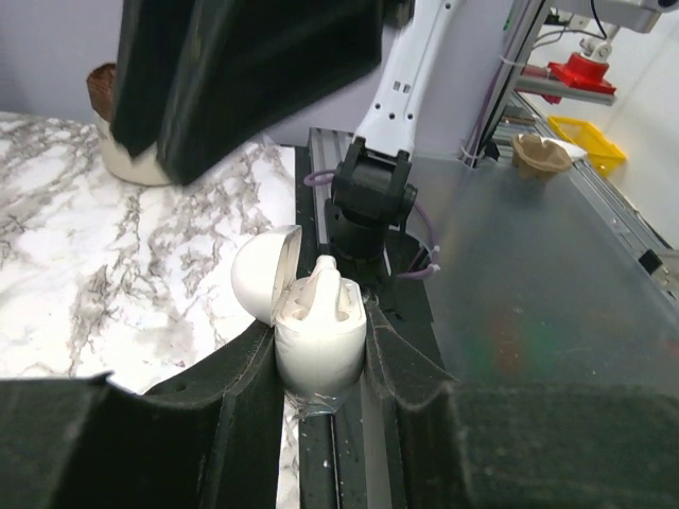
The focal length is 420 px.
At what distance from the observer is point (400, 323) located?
1.529 feet

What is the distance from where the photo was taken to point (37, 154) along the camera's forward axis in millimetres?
557

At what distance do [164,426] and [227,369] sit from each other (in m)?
0.04

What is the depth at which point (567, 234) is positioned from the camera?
66.8 cm

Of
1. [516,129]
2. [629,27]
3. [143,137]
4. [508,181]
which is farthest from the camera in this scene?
[516,129]

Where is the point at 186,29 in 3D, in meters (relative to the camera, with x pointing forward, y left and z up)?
(0.124, 0.047, 0.069)

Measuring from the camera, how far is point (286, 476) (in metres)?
0.33

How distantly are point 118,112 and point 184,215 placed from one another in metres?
0.43

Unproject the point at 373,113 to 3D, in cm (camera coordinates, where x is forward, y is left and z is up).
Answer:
(41.6, -3.2, 14.6)

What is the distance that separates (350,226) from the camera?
480 mm

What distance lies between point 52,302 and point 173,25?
38.2 cm

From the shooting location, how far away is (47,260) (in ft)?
1.43

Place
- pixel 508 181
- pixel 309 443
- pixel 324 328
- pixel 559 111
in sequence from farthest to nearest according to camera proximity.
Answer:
pixel 559 111
pixel 508 181
pixel 309 443
pixel 324 328

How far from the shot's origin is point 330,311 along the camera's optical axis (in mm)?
103

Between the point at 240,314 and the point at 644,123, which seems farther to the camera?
the point at 644,123

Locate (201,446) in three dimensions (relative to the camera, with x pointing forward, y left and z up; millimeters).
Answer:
(55, 19, -25)

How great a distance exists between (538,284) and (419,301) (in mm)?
188

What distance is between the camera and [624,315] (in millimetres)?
555

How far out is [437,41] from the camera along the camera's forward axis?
0.40m

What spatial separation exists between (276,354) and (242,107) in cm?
7.3

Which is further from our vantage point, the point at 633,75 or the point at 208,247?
the point at 633,75

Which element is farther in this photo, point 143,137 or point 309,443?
point 309,443

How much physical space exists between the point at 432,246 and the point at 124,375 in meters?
0.40
